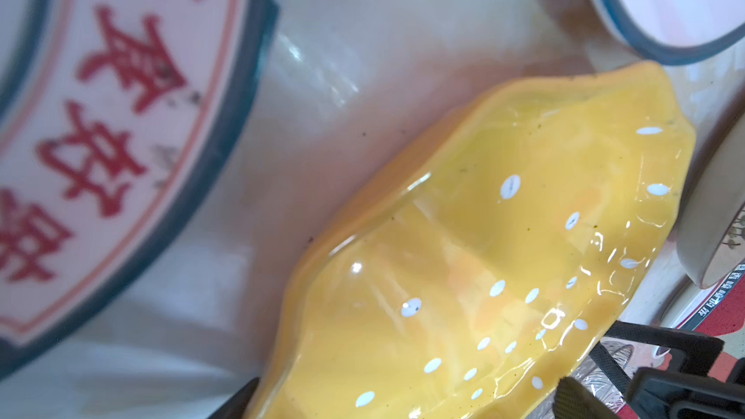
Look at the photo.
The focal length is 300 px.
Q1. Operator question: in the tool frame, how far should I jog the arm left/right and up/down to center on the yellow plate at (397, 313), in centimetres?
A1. left by 0.4 centimetres, up by 2.1 centimetres

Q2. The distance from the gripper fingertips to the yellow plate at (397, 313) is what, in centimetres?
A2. 2.4 centimetres

